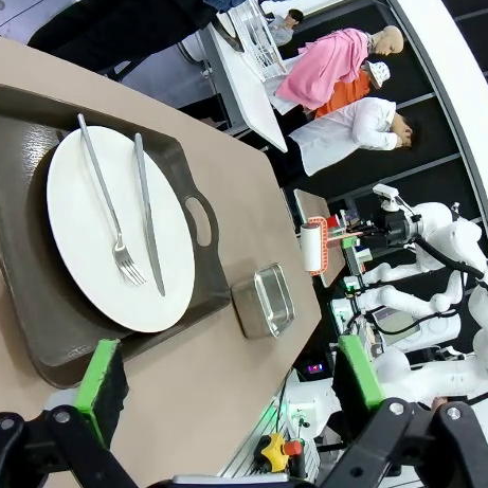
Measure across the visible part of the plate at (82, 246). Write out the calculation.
Real size ≈ 25.2 cm
Opposite edges: (71, 133), (169, 328)
Apparent size = √((169 - 71)² + (328 - 133)²) = 218 px
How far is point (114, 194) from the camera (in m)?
0.45
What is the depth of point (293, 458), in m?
0.96
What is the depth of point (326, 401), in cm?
106.3
